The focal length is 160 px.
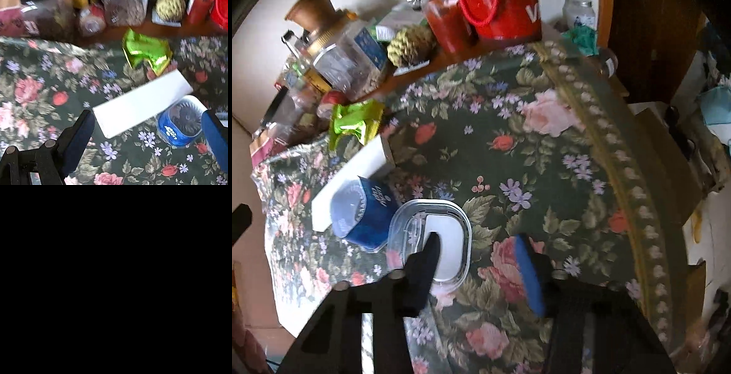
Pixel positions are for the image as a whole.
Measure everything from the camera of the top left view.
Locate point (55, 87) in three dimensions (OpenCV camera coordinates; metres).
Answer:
(-0.107, -0.006, 0.270)

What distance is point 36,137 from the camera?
233mm

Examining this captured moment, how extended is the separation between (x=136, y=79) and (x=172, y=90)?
0.210 feet

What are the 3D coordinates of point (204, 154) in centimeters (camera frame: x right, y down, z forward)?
(13.3, 10.2, 19.9)

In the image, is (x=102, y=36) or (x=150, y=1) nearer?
(x=102, y=36)

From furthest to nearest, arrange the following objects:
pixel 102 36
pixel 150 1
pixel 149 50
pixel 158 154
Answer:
pixel 150 1 → pixel 102 36 → pixel 149 50 → pixel 158 154

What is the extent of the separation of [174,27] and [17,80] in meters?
0.37

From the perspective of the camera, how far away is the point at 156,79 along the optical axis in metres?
0.24

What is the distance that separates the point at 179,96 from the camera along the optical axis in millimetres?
233

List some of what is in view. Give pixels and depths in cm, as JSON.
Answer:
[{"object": "floral tablecloth", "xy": [29, 90], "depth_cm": 27.0}]

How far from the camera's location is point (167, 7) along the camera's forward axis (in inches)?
11.28

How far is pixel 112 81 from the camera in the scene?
26.8cm

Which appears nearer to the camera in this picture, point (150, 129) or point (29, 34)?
point (150, 129)

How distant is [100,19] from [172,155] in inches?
11.00

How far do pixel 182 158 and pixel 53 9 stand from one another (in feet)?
1.05

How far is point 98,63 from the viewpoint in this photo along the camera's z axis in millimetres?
286

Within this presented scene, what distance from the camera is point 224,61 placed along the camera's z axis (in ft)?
0.89

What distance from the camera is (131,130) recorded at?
230 millimetres
